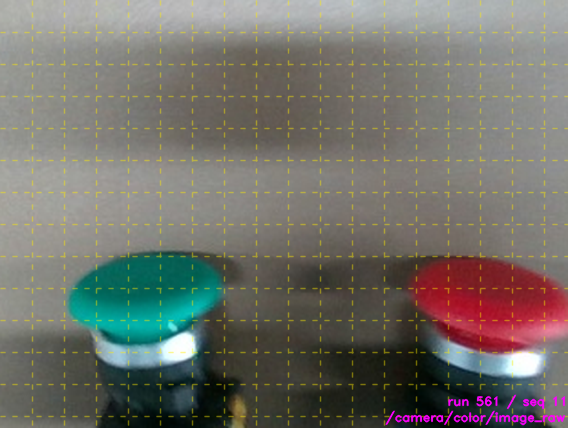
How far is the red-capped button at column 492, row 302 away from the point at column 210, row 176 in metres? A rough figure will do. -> 0.08 m.
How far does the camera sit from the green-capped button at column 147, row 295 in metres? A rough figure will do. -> 0.18 m.
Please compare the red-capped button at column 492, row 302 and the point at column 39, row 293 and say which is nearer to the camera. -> The red-capped button at column 492, row 302.
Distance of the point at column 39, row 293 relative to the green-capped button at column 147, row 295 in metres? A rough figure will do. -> 0.04 m.
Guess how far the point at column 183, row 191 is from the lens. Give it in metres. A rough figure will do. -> 0.19 m.
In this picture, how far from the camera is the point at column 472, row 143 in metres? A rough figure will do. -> 0.19 m.
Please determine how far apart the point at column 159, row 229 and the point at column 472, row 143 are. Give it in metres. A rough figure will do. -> 0.09 m.
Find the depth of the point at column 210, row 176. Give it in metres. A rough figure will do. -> 0.19 m.
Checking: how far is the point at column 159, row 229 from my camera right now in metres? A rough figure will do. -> 0.20 m.
